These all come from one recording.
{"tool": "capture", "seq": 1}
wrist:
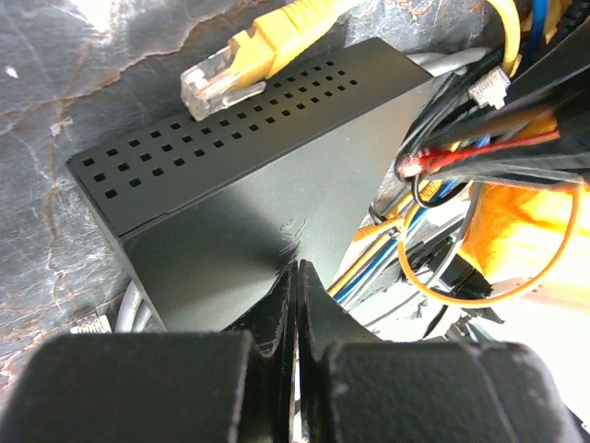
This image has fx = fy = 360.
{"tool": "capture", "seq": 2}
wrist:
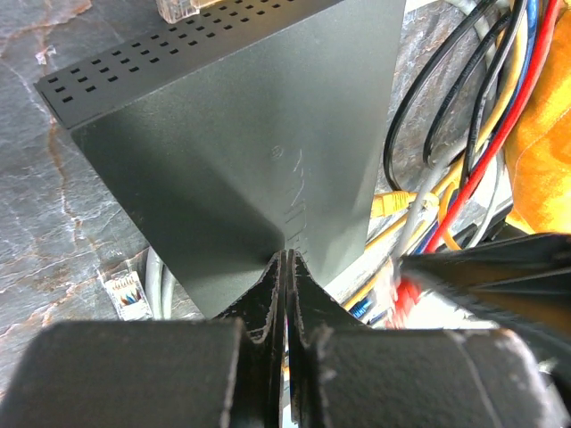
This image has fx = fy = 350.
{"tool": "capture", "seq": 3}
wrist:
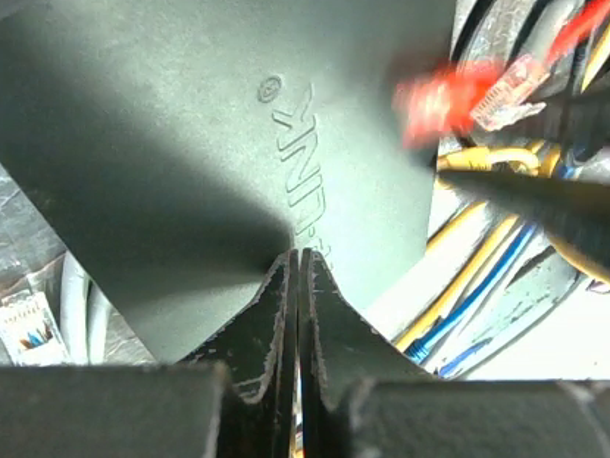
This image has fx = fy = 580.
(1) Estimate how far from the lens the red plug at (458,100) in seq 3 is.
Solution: Judging by eye, the red plug at (458,100) in seq 3 is 15 cm from the camera.
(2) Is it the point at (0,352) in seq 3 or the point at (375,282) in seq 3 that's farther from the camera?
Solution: Between the point at (375,282) in seq 3 and the point at (0,352) in seq 3, the one that lies farther from the camera is the point at (375,282) in seq 3.
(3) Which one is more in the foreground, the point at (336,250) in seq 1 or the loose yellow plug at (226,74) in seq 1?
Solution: In the comparison between the point at (336,250) in seq 1 and the loose yellow plug at (226,74) in seq 1, the closer to the camera is the loose yellow plug at (226,74) in seq 1.
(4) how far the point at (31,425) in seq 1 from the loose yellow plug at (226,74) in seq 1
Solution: As the crow flies, the point at (31,425) in seq 1 to the loose yellow plug at (226,74) in seq 1 is 8 cm.
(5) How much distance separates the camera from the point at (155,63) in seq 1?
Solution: Along the camera's viewing axis, the point at (155,63) in seq 1 is 9 cm out.
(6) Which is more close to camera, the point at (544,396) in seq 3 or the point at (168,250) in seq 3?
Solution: Comparing the point at (544,396) in seq 3 and the point at (168,250) in seq 3, the smaller distance from the camera belongs to the point at (544,396) in seq 3.
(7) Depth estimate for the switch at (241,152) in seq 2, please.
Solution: From where the picture was taken, the switch at (241,152) in seq 2 is about 10 cm away.
